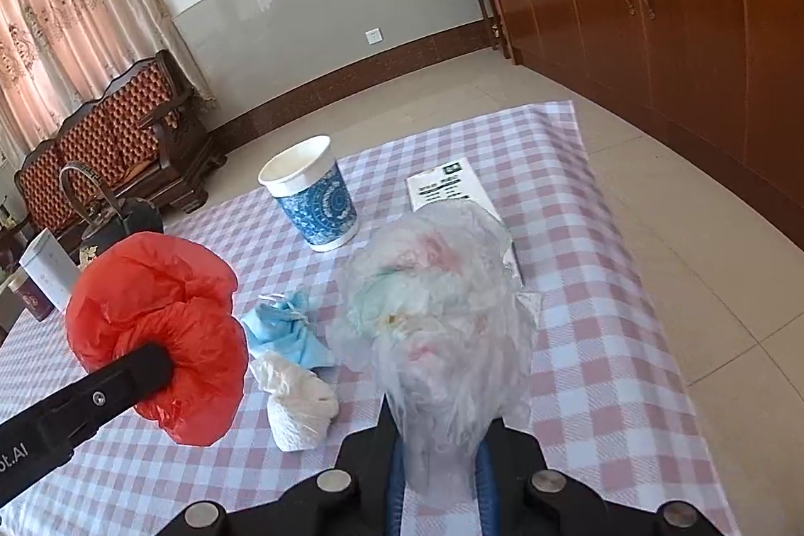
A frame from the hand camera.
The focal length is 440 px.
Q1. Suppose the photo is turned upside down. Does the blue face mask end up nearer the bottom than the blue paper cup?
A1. no

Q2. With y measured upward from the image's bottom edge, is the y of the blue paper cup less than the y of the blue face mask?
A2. no

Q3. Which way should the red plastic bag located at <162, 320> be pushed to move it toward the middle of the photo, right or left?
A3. right

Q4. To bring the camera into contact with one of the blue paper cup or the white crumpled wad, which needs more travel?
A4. the blue paper cup

